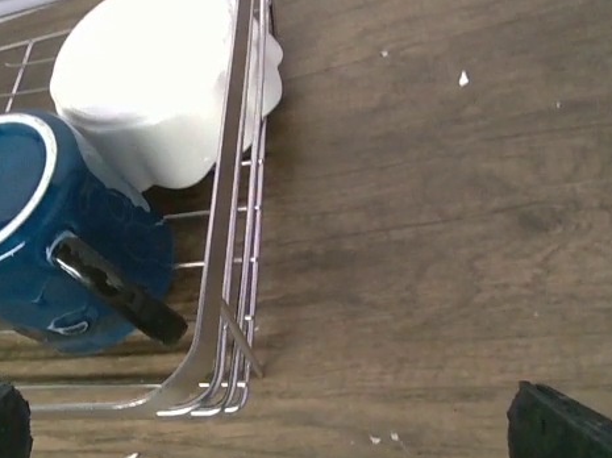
does point (358, 284) exceed 20 in in distance from the camera
(yes/no) No.
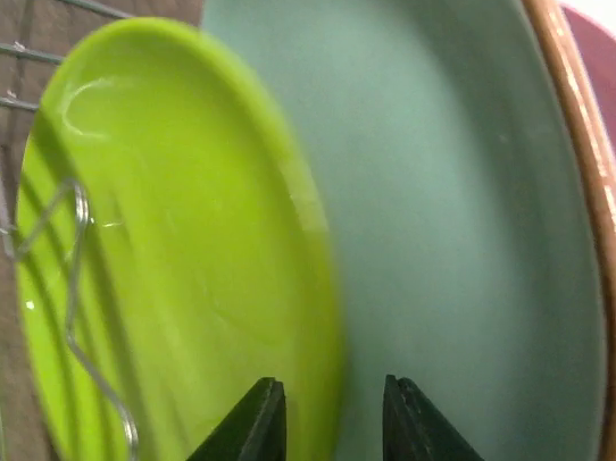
does point (548, 323) exceed 6 in in distance from the camera
(yes/no) No.
